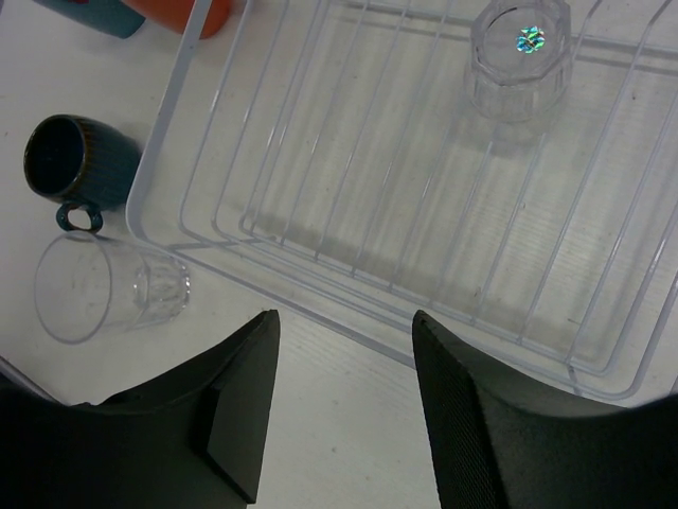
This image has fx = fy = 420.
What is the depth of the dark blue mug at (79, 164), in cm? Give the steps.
Real span ≈ 9.5 cm
Endpoints: (58, 223), (95, 121)
Span in the image = √((95 − 58)² + (223 − 121)²) = 109 px
Distance from the camera = focal length × real span / span in the image = 420 × 9.5 / 109 = 36.6 cm
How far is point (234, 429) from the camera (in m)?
0.091
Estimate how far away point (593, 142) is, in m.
0.267
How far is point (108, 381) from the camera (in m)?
0.403
